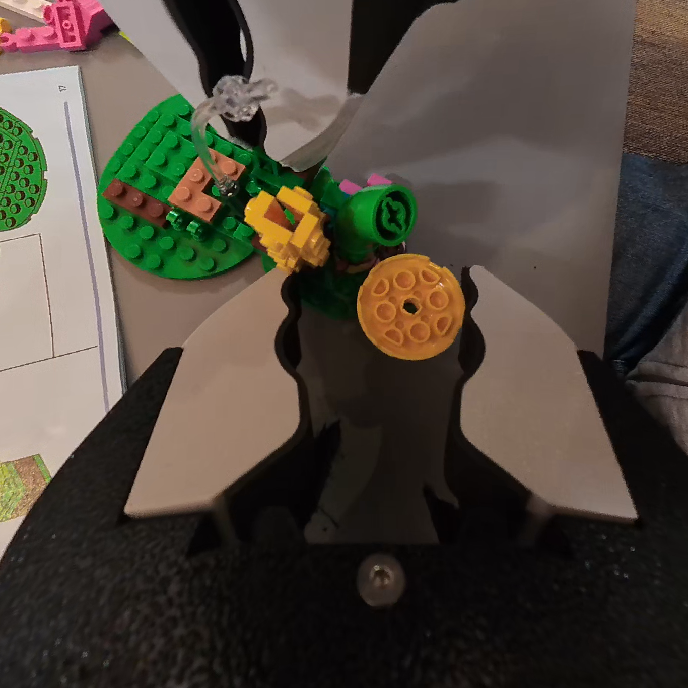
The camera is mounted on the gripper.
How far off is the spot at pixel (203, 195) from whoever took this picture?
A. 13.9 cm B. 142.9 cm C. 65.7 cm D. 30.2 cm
A

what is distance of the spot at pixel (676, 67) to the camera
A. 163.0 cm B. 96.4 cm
B

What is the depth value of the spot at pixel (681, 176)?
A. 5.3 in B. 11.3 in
B

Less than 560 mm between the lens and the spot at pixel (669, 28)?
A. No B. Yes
A

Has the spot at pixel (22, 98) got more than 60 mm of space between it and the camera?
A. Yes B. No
A

